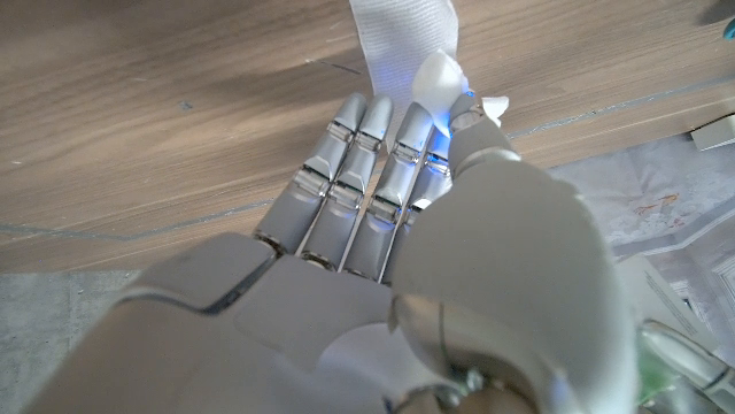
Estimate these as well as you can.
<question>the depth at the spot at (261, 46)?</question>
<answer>The spot at (261, 46) sits about 0.136 meters away.</answer>
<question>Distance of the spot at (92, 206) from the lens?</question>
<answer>It's roughly 0.258 meters from the lens.</answer>
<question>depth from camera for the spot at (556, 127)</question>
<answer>Depth: 0.349 meters.</answer>
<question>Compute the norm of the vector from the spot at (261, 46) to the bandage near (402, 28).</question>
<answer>Around 0.078 meters.</answer>
